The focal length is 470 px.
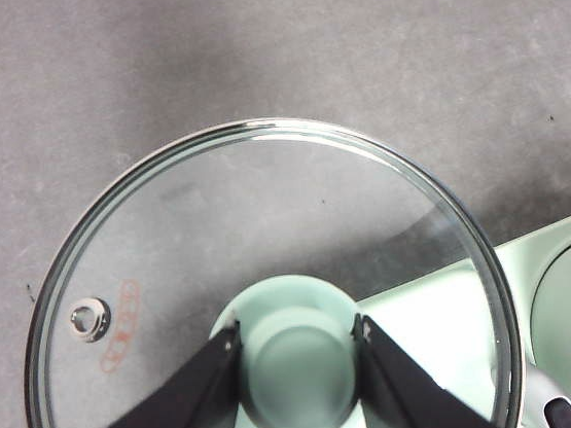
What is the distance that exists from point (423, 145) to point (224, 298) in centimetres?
21.3

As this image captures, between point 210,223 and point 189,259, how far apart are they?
3.2 cm

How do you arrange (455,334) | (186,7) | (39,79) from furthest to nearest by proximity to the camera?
(186,7), (39,79), (455,334)

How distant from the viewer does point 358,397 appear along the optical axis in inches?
4.22

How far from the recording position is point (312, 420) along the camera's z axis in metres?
0.10

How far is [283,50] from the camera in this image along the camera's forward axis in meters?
0.41

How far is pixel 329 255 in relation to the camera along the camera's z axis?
0.38 meters

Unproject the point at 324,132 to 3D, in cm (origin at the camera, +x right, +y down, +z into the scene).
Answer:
(1.3, -2.8, 15.9)

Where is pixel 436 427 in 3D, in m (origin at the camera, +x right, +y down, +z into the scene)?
(0.024, 0.034, 0.073)

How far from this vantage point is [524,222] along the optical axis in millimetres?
395

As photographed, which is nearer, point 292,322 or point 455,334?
point 292,322

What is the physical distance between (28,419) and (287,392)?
3.29 inches

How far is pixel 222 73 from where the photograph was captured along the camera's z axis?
1.330 feet

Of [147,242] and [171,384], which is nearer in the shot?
[171,384]

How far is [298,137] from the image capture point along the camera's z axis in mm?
161

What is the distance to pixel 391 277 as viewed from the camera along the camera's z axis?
37.5 cm

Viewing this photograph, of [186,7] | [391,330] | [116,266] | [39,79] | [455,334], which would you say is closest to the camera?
[455,334]

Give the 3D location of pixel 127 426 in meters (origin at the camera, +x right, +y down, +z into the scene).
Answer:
(-0.026, 0.035, 0.076)

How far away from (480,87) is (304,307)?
38.0 centimetres

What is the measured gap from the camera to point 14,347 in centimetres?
34.4

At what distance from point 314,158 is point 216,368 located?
0.31 meters

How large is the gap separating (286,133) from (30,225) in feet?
0.93

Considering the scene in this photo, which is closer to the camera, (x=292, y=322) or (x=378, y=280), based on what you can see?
(x=292, y=322)
